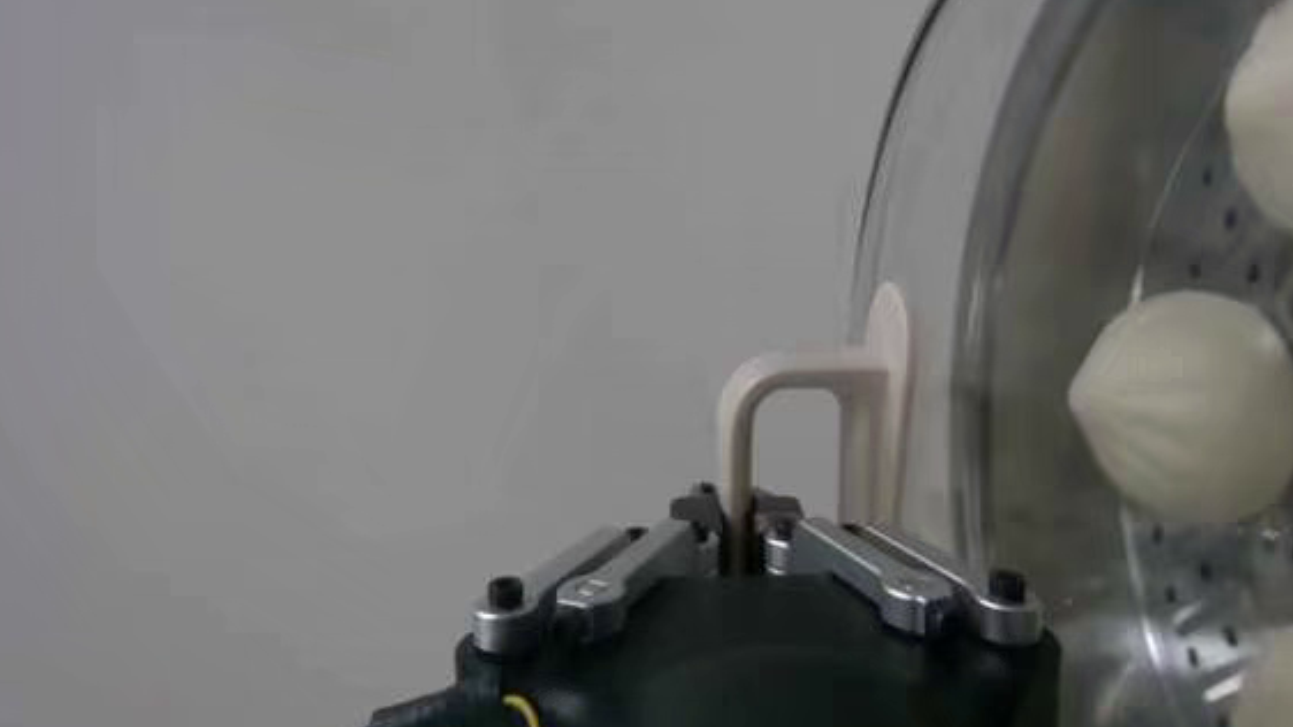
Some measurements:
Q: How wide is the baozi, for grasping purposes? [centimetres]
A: Best guess: 6.6cm.
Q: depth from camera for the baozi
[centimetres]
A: The baozi sits about 22.9cm away.
